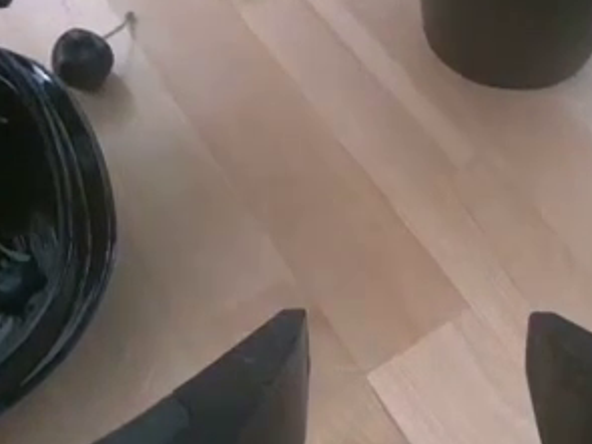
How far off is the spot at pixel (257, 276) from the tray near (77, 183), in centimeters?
7.1 cm

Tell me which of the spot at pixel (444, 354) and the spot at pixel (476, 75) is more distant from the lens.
the spot at pixel (476, 75)

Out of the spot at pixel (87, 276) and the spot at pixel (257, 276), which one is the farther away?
the spot at pixel (257, 276)

